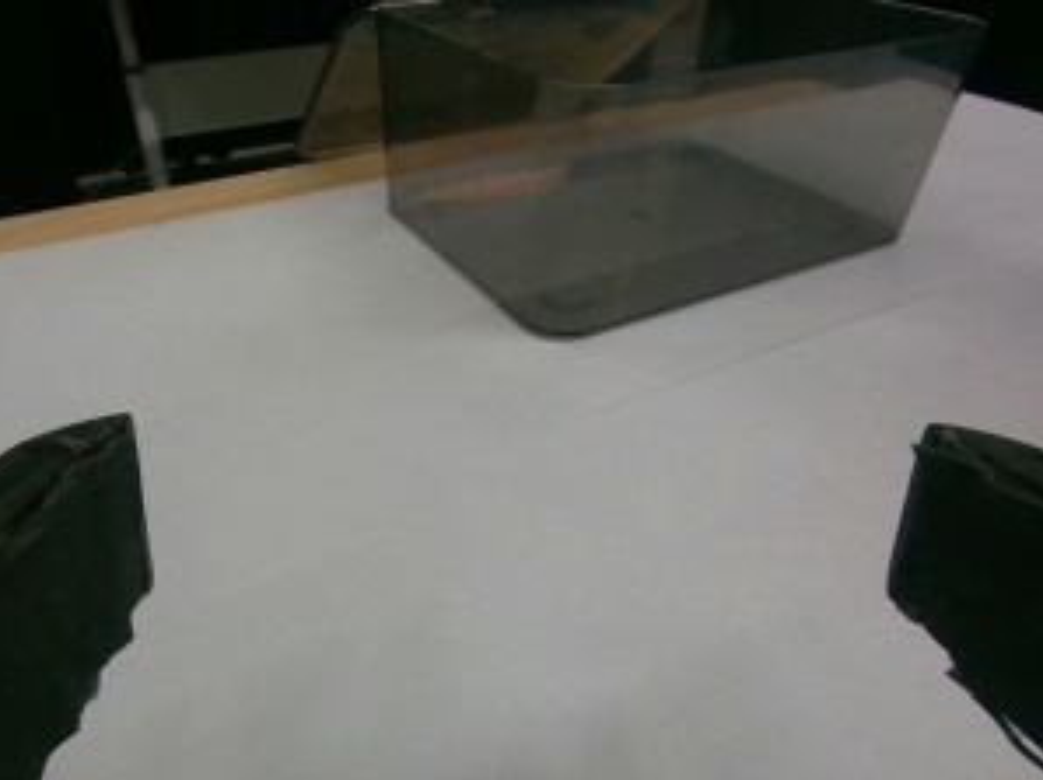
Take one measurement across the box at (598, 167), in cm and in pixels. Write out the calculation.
Actual size ≈ 25.0 cm
Endpoints: (390, 167), (925, 167)
Apparent size = 925 - 390 = 535 px
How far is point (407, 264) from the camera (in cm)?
35.6
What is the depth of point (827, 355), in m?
0.30
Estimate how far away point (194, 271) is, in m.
0.35
